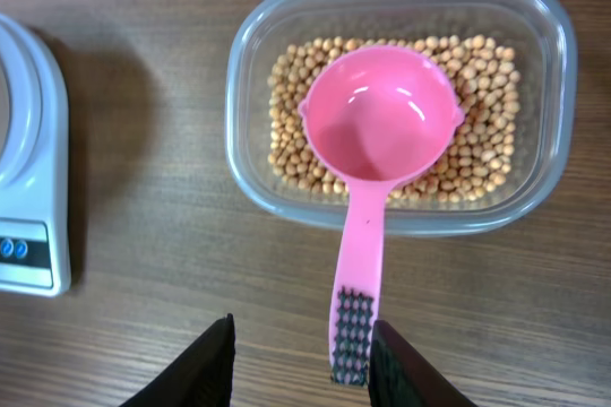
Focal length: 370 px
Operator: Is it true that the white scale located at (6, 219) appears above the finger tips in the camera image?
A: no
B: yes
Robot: B: yes
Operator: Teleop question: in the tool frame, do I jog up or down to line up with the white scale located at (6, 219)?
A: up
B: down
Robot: B: down
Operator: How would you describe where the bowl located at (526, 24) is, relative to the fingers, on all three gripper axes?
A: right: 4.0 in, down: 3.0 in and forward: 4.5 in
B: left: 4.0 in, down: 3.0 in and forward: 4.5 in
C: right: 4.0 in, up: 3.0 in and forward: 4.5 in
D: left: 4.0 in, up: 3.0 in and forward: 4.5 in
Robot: C: right: 4.0 in, up: 3.0 in and forward: 4.5 in
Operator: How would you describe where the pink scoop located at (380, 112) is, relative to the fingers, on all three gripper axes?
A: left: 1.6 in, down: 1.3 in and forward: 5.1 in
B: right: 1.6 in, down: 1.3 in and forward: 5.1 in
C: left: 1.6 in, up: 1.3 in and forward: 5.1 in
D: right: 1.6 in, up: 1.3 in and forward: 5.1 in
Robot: D: right: 1.6 in, up: 1.3 in and forward: 5.1 in
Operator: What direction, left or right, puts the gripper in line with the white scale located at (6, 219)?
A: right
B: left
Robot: B: left
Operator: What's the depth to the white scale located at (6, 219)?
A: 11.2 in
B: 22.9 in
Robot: A: 11.2 in
